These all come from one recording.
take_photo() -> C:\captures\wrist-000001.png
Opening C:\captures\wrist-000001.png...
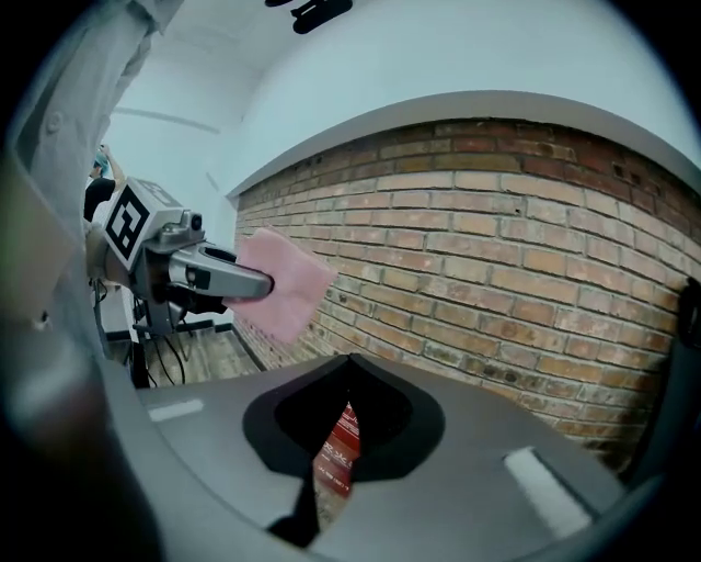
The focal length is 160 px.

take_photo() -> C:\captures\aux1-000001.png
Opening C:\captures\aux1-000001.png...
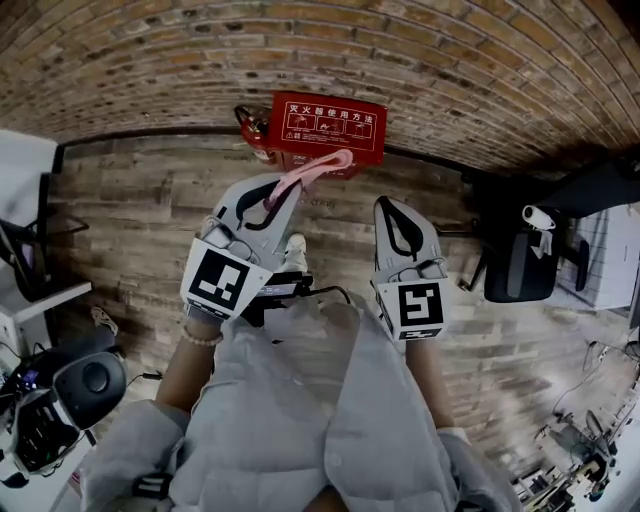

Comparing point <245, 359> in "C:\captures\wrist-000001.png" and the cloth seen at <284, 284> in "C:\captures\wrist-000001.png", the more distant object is point <245, 359> in "C:\captures\wrist-000001.png".
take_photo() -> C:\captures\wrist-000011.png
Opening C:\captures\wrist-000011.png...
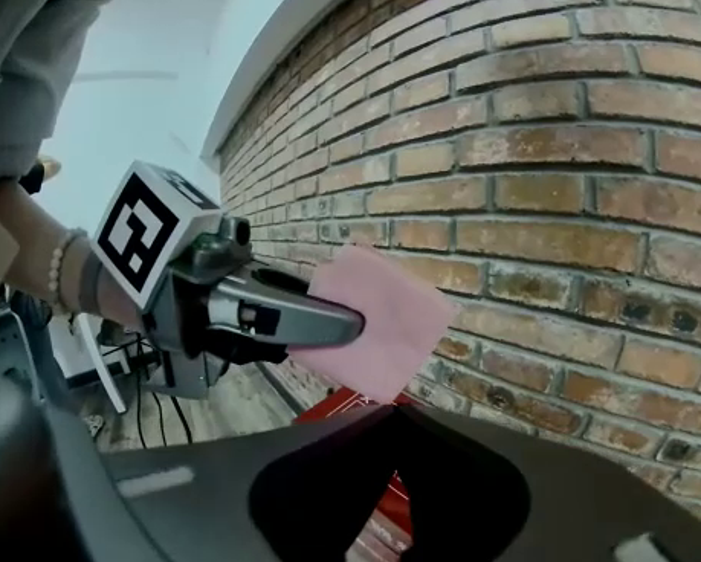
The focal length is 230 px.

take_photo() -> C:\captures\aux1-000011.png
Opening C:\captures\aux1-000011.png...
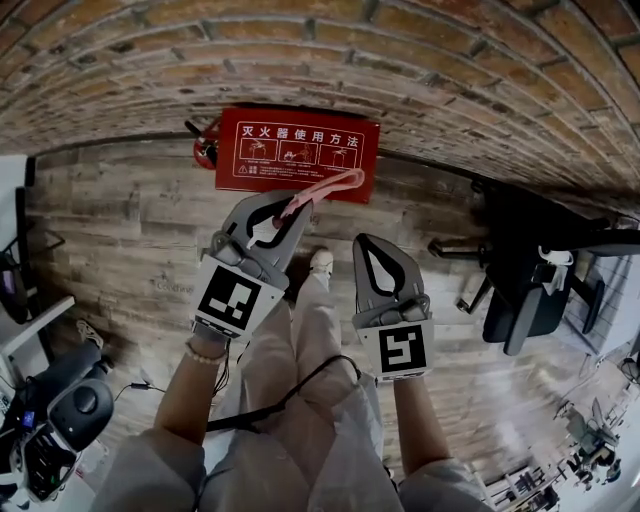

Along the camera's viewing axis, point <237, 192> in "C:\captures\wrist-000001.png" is 1247 millimeters out.
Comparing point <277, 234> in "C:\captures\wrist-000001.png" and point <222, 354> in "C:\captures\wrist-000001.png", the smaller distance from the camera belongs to point <277, 234> in "C:\captures\wrist-000001.png".
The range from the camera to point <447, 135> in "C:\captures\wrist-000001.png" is 356 millimeters.
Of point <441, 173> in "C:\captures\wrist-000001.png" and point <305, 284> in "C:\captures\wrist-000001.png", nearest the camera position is point <305, 284> in "C:\captures\wrist-000001.png".
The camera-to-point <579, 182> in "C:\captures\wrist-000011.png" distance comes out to 168 millimeters.
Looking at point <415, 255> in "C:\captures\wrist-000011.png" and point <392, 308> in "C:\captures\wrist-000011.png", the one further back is point <415, 255> in "C:\captures\wrist-000011.png".
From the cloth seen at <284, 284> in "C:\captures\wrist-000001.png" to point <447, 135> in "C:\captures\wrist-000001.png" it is 583 millimeters.
